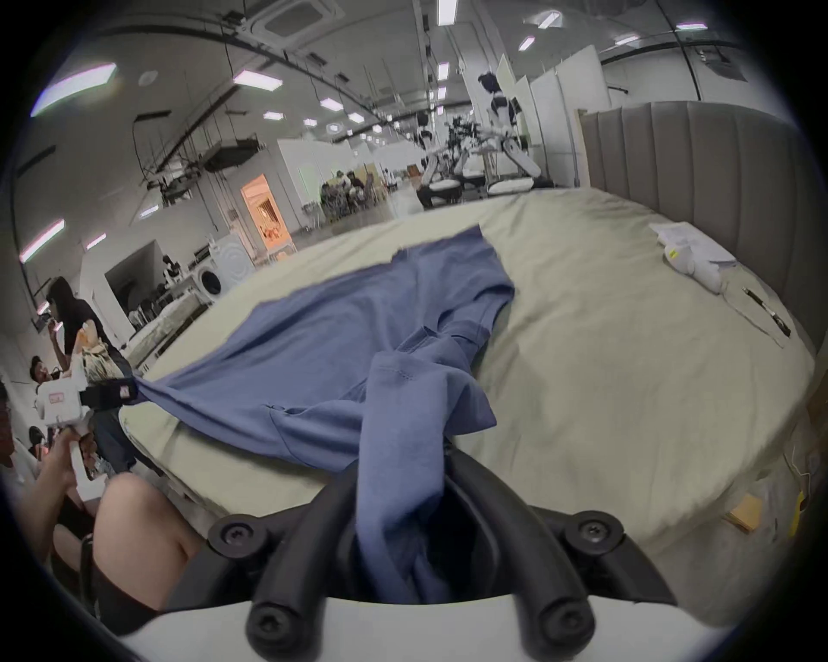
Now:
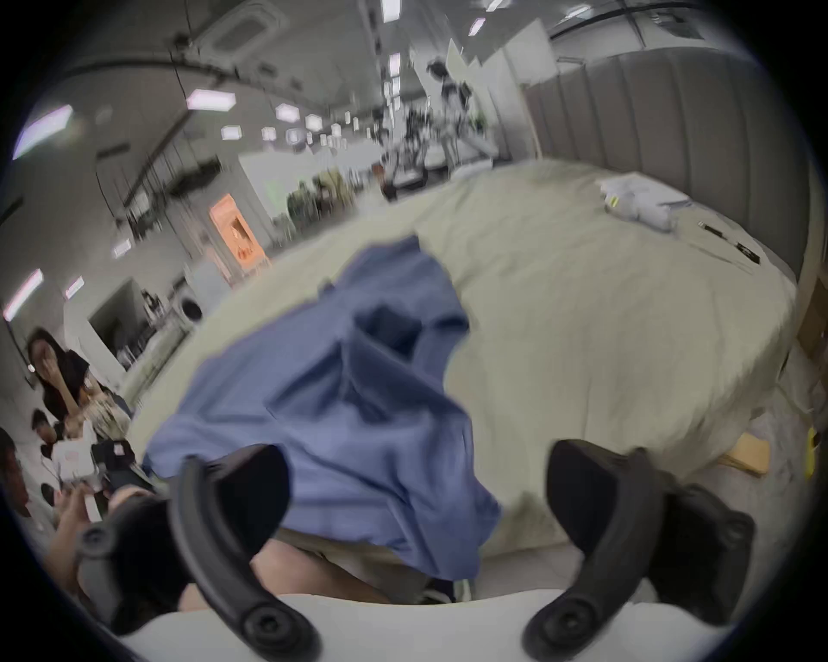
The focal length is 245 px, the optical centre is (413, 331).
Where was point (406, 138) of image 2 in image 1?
[447, 145]
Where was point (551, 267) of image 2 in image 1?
[620, 316]
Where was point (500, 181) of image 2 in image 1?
[552, 207]
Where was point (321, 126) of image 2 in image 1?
[362, 120]
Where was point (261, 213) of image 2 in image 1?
[293, 198]
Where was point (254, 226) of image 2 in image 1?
[284, 209]
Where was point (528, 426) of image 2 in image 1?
[605, 484]
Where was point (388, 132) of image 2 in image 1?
[431, 136]
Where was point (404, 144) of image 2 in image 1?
[444, 150]
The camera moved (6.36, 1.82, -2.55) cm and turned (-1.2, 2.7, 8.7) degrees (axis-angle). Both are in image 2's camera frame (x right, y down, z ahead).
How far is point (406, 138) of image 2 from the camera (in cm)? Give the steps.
In image 1: (447, 145)
Lens distortion: too large to triangulate
Depth by eye ≈ 311.6 cm
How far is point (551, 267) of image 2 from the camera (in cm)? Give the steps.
In image 1: (620, 316)
Lens distortion: too large to triangulate
Depth by eye ≈ 26.2 cm
